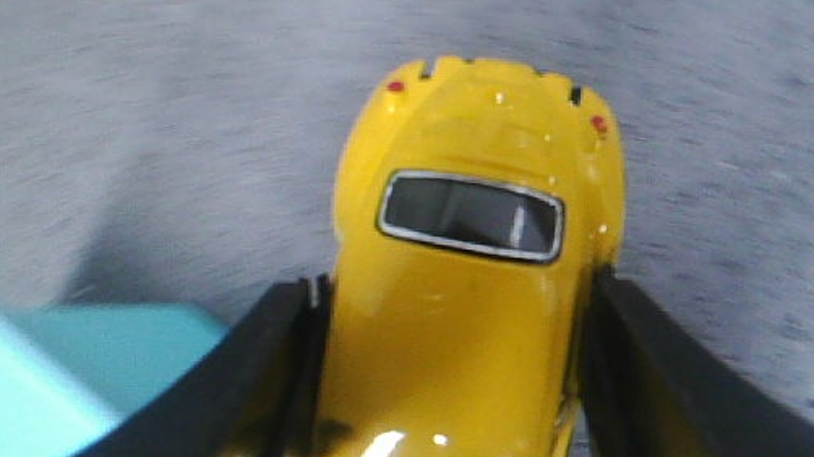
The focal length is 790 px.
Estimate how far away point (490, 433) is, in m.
0.106
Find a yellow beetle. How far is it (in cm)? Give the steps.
Pixel: (479, 193)
Edges: (335, 306), (574, 350)
Size in the image = √((574 − 335)² + (350 − 306)²) = 243 px
Physical size ≈ 3.5 cm
Depth = focal length × physical size ÷ size in the image = 790 × 3.5 ÷ 243 = 11.4 cm
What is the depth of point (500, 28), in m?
0.296
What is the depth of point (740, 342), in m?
0.260
